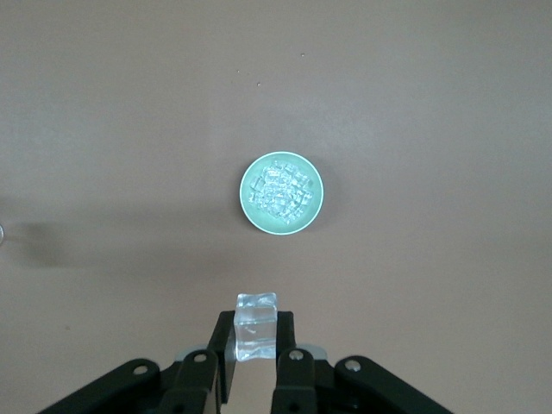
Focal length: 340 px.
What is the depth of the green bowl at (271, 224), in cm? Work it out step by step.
Actual span: about 13.6 cm
Edge pixels: (281, 152), (281, 235)
Apparent span = 235 - 152 = 83 px
Distance from the camera = focal length * actual span / apparent span = 340 * 13.6 / 83 = 55.7 cm
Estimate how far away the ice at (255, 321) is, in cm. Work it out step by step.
Actual span: about 2.6 cm
Edge pixels: (255, 295), (255, 358)
Apparent span = 358 - 295 = 63 px
Distance from the camera = focal length * actual span / apparent span = 340 * 2.6 / 63 = 14.0 cm
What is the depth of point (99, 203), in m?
0.580
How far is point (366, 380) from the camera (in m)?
0.100
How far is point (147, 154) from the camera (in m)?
0.571
